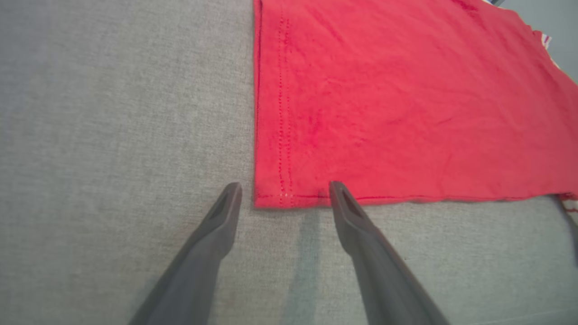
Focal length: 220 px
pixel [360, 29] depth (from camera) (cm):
17
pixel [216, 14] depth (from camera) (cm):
14
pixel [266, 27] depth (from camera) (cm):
14
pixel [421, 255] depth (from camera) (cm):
14
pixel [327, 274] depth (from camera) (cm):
12
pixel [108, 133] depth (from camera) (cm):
10
